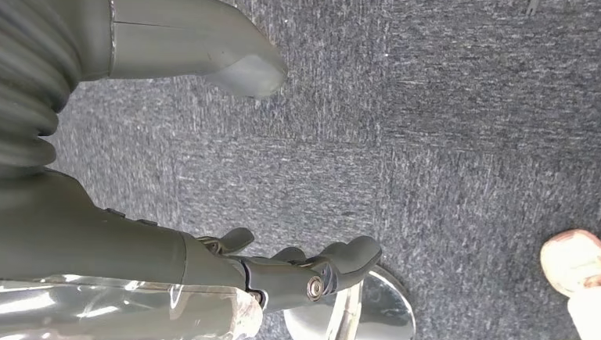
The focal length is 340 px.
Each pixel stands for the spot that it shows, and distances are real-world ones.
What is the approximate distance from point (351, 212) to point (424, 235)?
0.527ft

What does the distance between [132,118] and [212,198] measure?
293 millimetres

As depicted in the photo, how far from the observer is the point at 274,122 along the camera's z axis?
2.459ft

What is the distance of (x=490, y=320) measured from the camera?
0.748 meters

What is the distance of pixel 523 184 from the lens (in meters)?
0.649

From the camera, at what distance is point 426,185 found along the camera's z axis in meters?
0.700

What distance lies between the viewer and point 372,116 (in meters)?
0.687

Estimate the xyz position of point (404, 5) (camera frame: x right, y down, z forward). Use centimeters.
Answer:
(19.0, -29.9, 61.5)

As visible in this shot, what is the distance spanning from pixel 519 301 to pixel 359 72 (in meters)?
0.582

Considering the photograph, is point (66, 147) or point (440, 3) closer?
point (440, 3)

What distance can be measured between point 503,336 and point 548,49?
0.594m

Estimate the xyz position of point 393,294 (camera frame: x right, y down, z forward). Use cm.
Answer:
(20.8, 28.0, 76.5)

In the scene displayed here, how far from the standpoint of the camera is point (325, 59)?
2.228ft

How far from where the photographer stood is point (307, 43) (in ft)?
2.233

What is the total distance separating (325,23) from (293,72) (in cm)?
11.3

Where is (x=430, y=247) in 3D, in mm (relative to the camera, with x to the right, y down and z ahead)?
(279, 167, 737)

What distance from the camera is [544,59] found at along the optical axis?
0.583 m

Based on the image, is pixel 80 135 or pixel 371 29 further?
pixel 80 135

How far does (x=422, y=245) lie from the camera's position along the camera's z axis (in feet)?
2.427

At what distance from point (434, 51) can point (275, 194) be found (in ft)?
1.472
